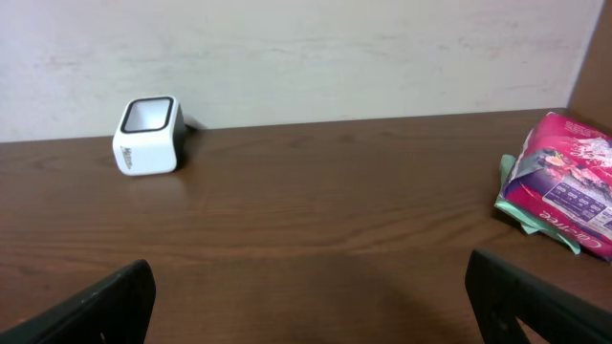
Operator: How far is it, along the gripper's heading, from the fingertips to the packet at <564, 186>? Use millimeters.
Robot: 176 mm
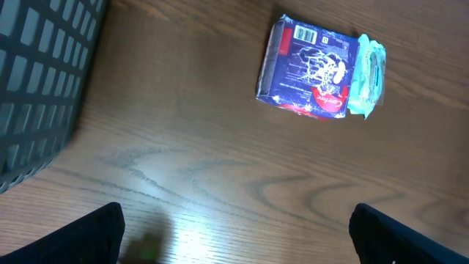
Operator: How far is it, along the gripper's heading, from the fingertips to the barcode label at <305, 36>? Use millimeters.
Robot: 282 mm
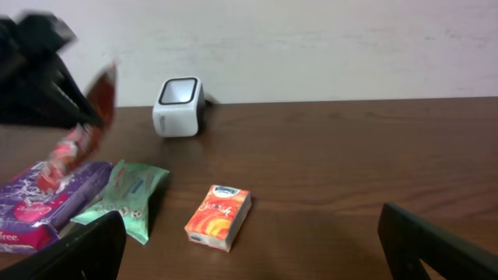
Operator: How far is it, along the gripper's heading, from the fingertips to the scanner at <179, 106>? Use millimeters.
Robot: 383 mm
